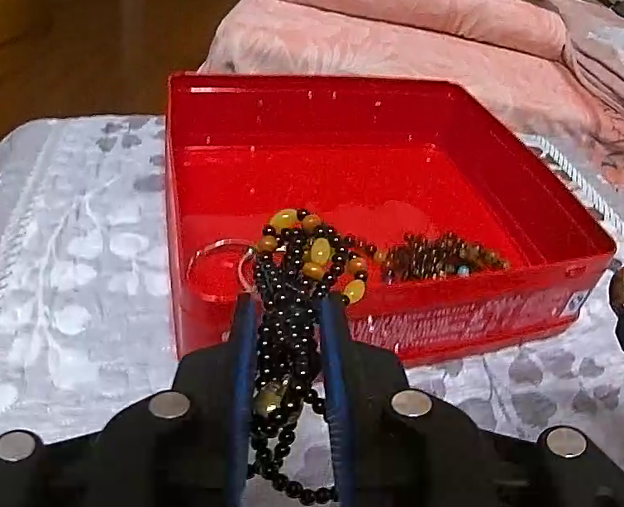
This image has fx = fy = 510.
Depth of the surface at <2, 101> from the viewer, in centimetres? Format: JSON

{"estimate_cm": 130}

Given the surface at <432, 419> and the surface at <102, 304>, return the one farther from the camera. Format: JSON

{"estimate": "surface at <102, 304>"}

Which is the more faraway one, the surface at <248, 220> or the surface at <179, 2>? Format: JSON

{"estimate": "surface at <179, 2>"}

